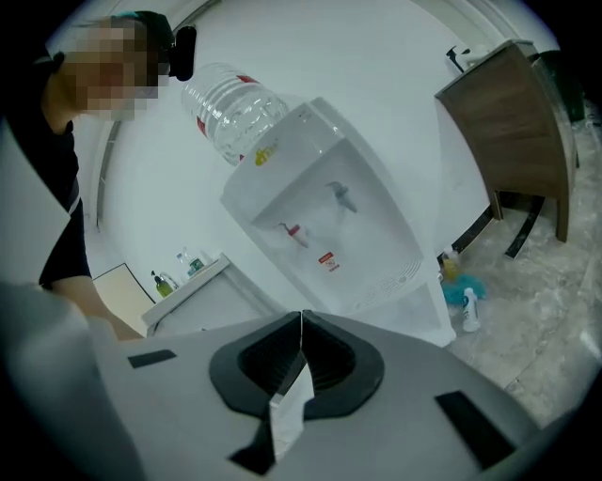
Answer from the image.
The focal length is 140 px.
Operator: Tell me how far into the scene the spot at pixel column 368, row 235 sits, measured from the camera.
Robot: 27.8 centimetres
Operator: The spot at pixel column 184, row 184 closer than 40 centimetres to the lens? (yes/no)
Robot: no
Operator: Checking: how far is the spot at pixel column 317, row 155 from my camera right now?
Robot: 22.5 centimetres
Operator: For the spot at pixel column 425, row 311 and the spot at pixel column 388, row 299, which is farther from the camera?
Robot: the spot at pixel column 425, row 311
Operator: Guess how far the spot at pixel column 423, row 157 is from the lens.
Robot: 45.5 centimetres
